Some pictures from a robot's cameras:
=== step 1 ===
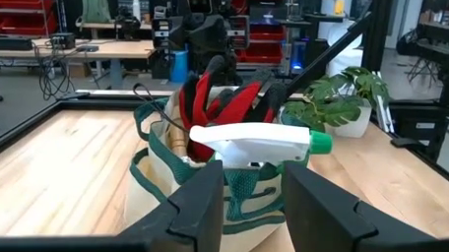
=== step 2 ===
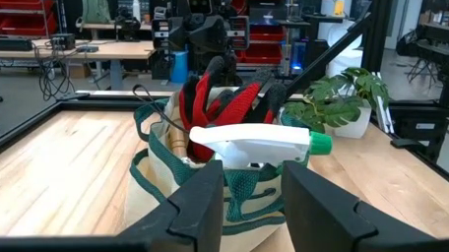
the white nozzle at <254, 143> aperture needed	2.6 cm
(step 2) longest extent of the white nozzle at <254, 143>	6.8 cm
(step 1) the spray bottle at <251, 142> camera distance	20.7 cm
